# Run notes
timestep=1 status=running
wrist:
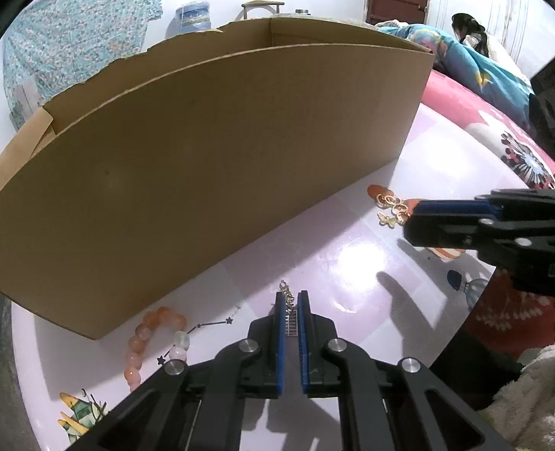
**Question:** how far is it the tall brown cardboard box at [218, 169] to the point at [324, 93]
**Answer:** 5.7 cm

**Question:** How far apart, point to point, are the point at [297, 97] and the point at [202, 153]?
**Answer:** 4.4 cm

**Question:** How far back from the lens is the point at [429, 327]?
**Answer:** 11.0 cm

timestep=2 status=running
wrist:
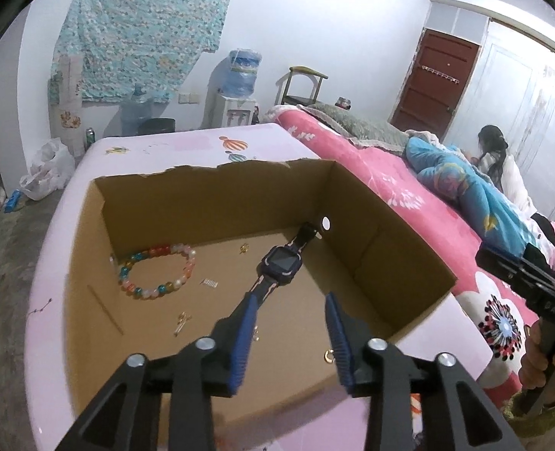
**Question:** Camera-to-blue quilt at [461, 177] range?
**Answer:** 50.6 cm

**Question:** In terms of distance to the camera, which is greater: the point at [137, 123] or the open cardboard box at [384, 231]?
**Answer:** the point at [137, 123]

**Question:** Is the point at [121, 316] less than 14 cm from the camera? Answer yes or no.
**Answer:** no

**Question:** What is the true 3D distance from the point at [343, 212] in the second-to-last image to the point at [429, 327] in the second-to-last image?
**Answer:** 9.8 cm

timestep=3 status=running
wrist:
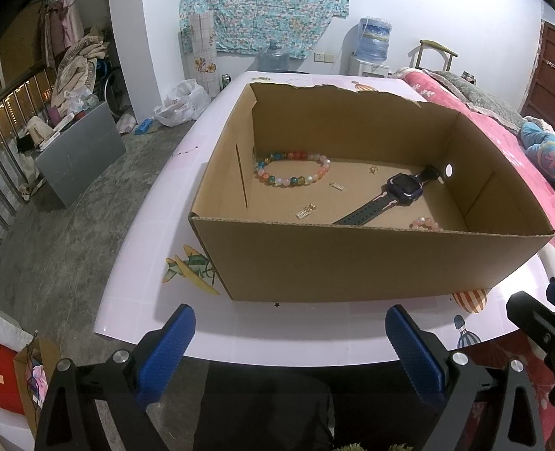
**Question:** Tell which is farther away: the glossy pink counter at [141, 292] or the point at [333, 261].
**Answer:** the glossy pink counter at [141, 292]

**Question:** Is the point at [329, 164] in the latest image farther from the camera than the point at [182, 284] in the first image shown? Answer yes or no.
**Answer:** yes

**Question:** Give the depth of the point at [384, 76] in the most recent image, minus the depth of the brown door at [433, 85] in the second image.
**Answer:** -48.9 cm

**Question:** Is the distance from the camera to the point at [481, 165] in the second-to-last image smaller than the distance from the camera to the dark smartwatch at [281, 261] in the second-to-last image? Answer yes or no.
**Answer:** no

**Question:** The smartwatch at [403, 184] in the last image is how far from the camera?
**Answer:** 26.4 cm

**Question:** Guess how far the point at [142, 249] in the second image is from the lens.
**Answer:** 24.8 cm

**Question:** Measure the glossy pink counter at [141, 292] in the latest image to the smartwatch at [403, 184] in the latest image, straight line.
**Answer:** 32.5 cm

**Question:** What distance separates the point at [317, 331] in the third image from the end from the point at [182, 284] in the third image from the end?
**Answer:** 8.9 cm

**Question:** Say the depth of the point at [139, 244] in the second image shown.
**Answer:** 24.1 cm

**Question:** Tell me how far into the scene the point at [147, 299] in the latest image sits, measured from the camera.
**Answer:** 19.8 cm

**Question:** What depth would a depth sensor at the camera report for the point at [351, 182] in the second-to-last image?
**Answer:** 28.6 cm

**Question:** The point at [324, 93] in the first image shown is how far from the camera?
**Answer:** 9.2 cm

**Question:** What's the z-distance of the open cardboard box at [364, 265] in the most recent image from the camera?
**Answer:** 14.0 cm

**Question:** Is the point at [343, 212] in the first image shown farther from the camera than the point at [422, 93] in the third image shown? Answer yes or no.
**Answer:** no

